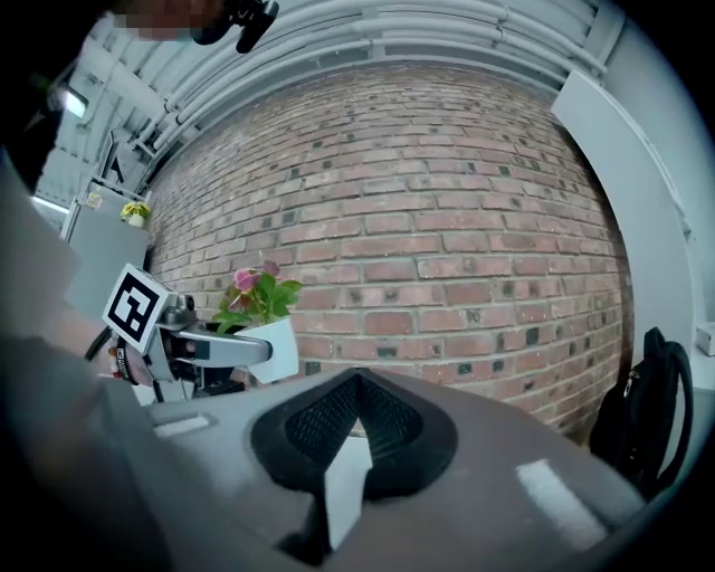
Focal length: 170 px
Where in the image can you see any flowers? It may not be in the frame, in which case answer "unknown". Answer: (259, 293)
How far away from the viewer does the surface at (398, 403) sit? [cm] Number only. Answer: 6.9
